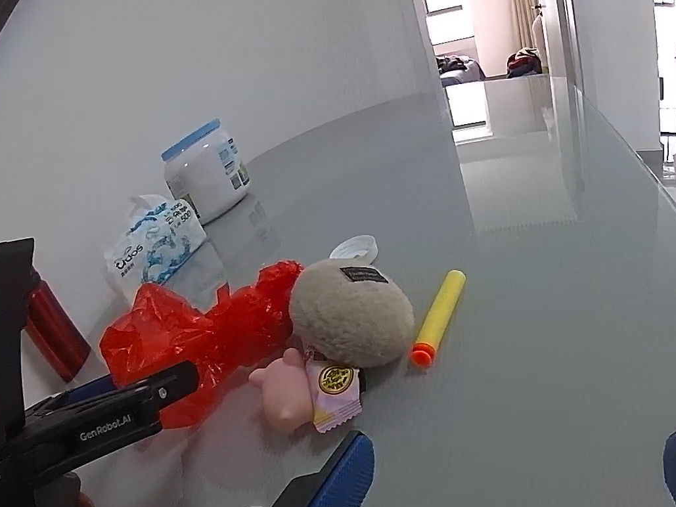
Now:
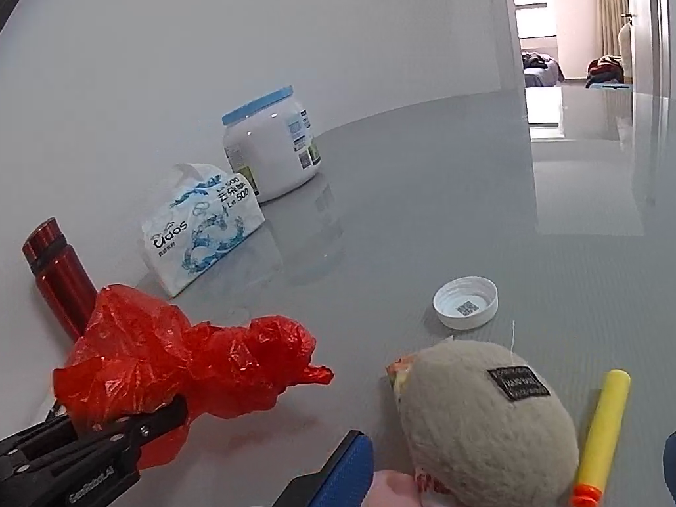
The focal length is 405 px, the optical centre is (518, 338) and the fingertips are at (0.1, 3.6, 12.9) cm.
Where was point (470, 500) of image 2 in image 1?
[330, 352]
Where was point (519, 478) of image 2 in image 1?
[356, 326]
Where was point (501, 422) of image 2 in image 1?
[344, 292]
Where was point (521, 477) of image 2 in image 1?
[357, 325]
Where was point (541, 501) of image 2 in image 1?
[379, 348]
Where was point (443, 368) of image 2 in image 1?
[312, 271]
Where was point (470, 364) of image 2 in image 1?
[329, 266]
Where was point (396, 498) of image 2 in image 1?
[288, 367]
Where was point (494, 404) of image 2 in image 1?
[340, 283]
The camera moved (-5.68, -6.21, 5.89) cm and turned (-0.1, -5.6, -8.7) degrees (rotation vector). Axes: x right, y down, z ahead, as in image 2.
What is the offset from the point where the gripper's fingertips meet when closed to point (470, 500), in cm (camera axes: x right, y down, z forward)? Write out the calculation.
Match in image 1: (330, 352)
Lens distortion: large, but it mostly cancels out here
Corrected for the turn = (330, 352) rotated by (0.1, 5.6, 8.7) degrees = (376, 326)
Shift in y = 326 - 500 = -174 px
Pixels from centre = 326 - 338 = -12 px
Depth = (focal length * move down - pixels from centre * move ahead) / shift = (405 * (-6.21) - (-12) * 5.89) / (-174) = (-2515.05 - (-70.68)) / (-174) = -2444.37 / (-174) = 14.0 cm
Right of the camera ~ -1.8 cm
Down from the camera ~ 6.0 cm
Offset = (right, down, depth) - fingertips = (-1.8, 6.0, 14.0) - (0.1, 3.6, 12.9) = (-1.9, 2.4, 1.1) cm
Is that point where the fingertips would close? no
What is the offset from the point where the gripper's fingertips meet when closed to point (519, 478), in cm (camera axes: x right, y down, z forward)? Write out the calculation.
Match in image 1: (356, 326)
Lens distortion: small
Corrected for the turn = (356, 326) rotated by (0.1, 5.6, 8.7) degrees = (404, 305)
Shift in y = 305 - 478 = -173 px
Pixels from centre = 305 - 338 = -33 px
Depth = (focal length * move down - pixels from centre * move ahead) / shift = (405 * (-6.21) - (-33) * 5.89) / (-173) = (-2515.05 - (-194.37)) / (-173) = -2320.68 / (-173) = 13.4 cm
Right of the camera ~ 0.1 cm
Down from the camera ~ 4.9 cm
Offset = (right, down, depth) - fingertips = (0.1, 4.9, 13.4) - (0.1, 3.6, 12.9) = (0.0, 1.3, 0.5) cm
Is that point where the fingertips would close? maybe
